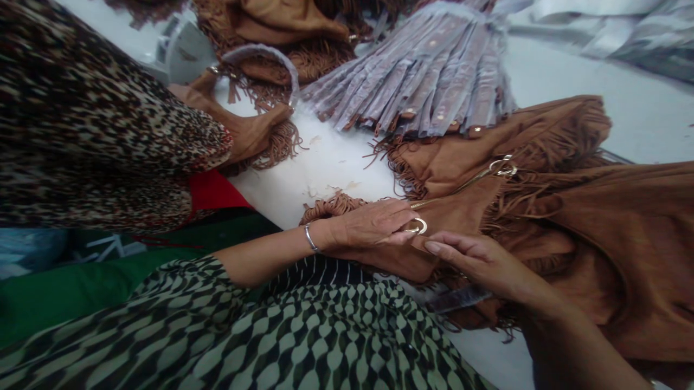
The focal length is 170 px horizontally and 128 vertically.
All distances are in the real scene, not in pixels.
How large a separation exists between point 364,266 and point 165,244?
1623 mm

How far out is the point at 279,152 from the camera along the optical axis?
446 millimetres

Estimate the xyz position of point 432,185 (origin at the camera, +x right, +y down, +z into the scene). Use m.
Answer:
(0.188, -0.026, 0.347)

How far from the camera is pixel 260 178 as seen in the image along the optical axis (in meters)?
0.46

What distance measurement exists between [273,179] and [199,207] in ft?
0.57

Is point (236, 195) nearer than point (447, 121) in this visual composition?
No

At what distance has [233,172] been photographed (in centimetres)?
45.6

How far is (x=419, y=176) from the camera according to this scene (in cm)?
36.8

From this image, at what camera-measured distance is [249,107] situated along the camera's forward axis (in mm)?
489

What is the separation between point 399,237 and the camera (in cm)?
23.2

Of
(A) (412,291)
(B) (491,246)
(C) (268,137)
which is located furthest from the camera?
(C) (268,137)

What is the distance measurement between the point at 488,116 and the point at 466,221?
265 millimetres

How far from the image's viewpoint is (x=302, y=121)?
1.523 ft

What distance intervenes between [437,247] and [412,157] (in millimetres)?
251

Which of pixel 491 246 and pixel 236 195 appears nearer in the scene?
pixel 491 246

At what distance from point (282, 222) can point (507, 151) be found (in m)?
0.50

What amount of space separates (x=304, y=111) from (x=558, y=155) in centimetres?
52.9

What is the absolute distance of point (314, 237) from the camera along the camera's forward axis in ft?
0.80

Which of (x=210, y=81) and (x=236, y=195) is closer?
(x=236, y=195)

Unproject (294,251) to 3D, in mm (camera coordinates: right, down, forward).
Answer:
(-60, 101, 234)

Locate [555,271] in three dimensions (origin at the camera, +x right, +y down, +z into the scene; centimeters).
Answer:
(35.5, 16.7, 28.2)

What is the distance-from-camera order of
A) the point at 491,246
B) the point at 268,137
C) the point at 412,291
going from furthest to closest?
the point at 268,137 → the point at 412,291 → the point at 491,246

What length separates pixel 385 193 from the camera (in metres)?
0.41
